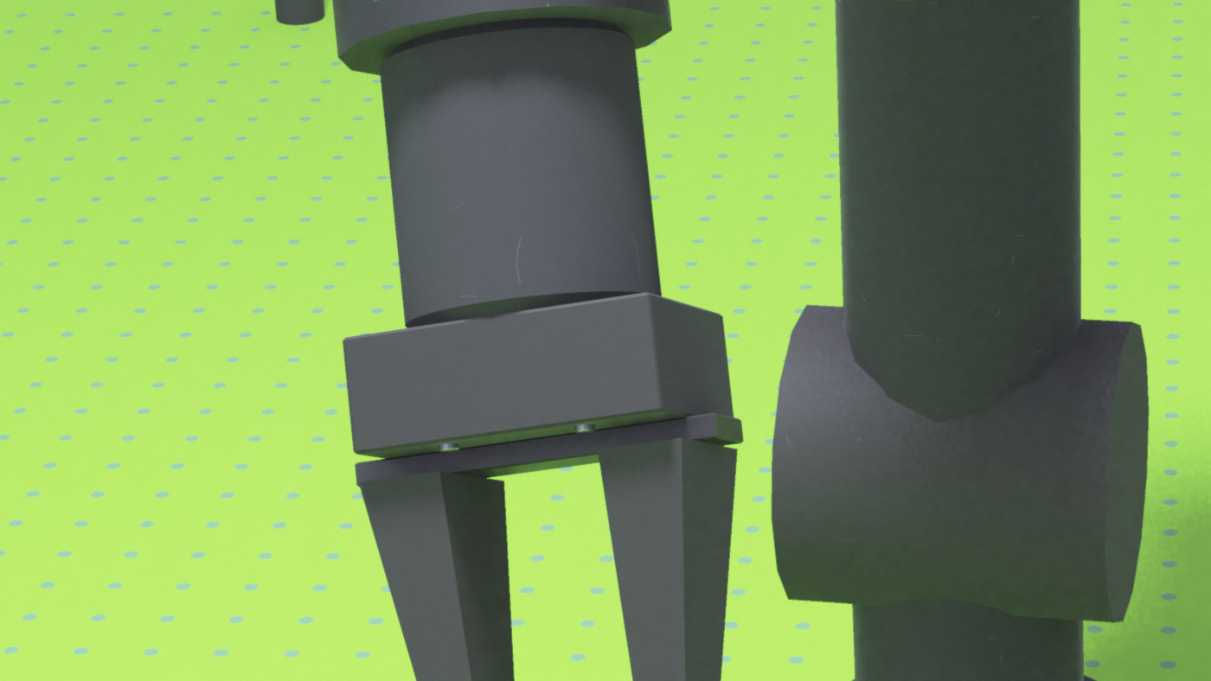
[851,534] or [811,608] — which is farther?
[811,608]

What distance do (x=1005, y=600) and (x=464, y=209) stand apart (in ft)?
1.62

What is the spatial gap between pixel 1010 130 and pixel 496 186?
16.83 inches

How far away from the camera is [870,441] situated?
1.41 meters

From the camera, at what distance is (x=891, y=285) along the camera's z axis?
139.2 centimetres

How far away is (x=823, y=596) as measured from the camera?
56.80 inches

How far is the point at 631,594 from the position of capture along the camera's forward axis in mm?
965

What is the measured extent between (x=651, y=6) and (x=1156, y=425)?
2.837 feet

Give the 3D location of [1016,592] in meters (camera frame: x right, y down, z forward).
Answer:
(0.140, 0.086, 1.413)

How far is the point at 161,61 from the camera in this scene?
232.4 centimetres

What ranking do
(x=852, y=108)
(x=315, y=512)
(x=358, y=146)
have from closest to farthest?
(x=852, y=108)
(x=315, y=512)
(x=358, y=146)

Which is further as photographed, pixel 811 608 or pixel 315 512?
pixel 315 512

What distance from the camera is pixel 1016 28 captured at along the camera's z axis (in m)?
1.35

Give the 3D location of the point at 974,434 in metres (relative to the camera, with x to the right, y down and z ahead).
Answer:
(0.124, 0.032, 1.397)

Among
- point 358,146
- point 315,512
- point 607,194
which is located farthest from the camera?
point 358,146

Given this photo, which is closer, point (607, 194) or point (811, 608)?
point (607, 194)

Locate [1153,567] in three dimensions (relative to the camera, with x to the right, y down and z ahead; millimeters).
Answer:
(222, 92, 1689)

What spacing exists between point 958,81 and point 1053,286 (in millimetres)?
85

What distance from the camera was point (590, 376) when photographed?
0.96 m

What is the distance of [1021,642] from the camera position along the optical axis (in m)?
1.44

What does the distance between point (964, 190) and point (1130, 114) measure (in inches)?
31.98

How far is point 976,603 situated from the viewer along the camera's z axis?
142.6 cm

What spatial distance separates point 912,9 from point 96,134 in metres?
0.95
